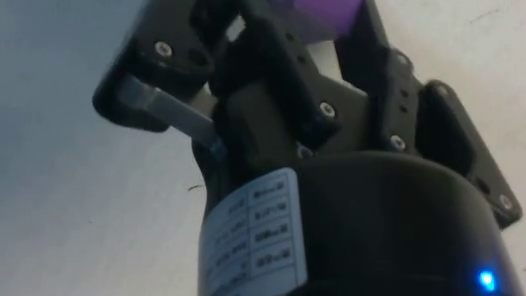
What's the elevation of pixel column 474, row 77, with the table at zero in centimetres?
0.0 centimeters
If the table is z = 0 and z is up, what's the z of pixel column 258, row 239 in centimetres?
15.9 centimeters
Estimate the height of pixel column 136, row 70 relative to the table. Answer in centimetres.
11.3 centimeters
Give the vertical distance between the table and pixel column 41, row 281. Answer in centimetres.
0.0 centimeters
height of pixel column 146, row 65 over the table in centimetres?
11.4 centimeters
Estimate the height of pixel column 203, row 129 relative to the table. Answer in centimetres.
12.0 centimeters
